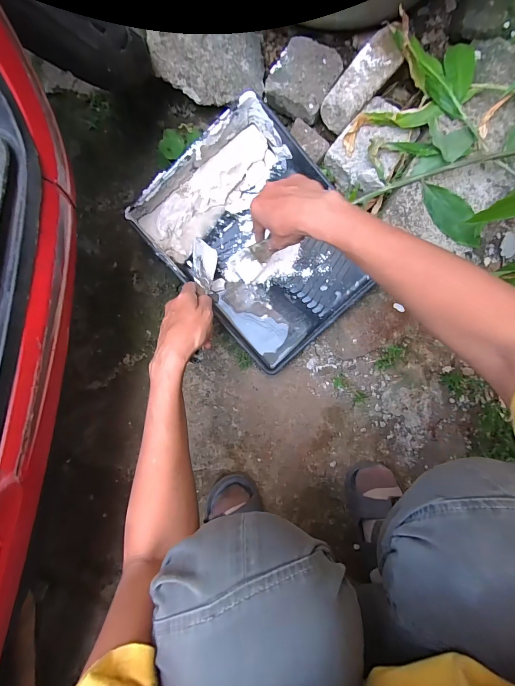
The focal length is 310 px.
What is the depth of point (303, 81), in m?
0.542
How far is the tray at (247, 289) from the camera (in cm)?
52.2
